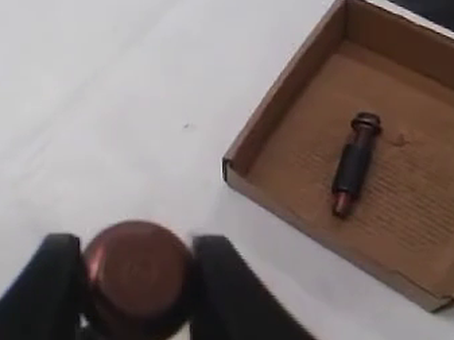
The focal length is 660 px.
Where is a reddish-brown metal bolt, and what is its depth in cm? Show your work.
Pixel: (136, 261)
Endpoints: (90, 284), (190, 284)
Apparent span = 190 - 90 = 100 px
Actual span ≈ 1.6 cm
Distance = focal length × actual span / apparent span = 660 × 1.6 / 100 = 10.6 cm
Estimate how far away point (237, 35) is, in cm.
50.7
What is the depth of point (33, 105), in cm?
49.7
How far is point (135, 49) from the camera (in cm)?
51.1
